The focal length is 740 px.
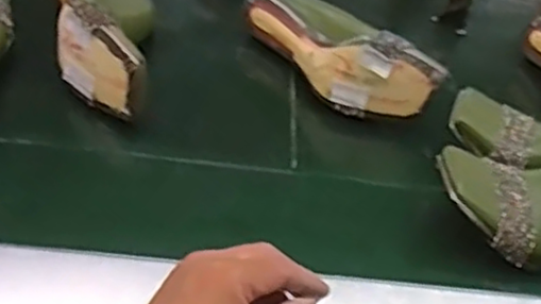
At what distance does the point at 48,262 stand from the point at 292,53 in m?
0.350

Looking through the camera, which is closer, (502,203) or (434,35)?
(502,203)

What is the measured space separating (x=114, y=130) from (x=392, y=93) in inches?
10.44

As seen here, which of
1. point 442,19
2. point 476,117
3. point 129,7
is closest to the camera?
point 476,117

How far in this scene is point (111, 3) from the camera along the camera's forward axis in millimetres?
731

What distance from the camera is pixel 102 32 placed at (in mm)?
646

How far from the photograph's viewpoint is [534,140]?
2.173 ft

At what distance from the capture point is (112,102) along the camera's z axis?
0.662 metres

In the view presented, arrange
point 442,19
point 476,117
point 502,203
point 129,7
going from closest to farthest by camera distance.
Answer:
point 502,203
point 476,117
point 129,7
point 442,19

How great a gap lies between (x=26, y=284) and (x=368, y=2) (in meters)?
0.558

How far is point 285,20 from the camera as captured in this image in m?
0.763

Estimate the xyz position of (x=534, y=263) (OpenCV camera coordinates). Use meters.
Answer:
(0.219, 0.093, 0.611)

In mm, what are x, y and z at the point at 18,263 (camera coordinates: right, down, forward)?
(-179, 79, 519)

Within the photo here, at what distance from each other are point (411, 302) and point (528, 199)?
149 millimetres

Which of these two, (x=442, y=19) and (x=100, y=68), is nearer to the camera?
(x=100, y=68)

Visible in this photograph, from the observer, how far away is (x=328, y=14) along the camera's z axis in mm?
750

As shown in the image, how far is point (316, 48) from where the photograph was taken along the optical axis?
731mm

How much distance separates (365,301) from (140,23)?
1.264ft

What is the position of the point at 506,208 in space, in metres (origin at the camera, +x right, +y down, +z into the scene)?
(0.191, 0.046, 0.600)

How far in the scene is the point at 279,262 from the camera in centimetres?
45.1

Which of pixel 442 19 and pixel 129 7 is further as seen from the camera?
pixel 442 19

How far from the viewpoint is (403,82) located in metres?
0.705

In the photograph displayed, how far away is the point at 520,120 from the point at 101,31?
15.19 inches
